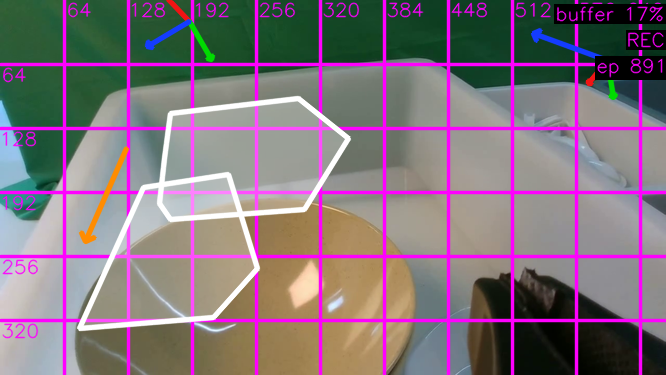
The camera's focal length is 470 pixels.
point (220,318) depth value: 39.8 cm
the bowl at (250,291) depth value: 41.3 cm
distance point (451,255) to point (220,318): 24.7 cm
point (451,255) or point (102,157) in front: point (102,157)
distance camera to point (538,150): 38.7 cm
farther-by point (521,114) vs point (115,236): 29.4 cm
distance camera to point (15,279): 28.4 cm
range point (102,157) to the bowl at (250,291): 18.1 cm
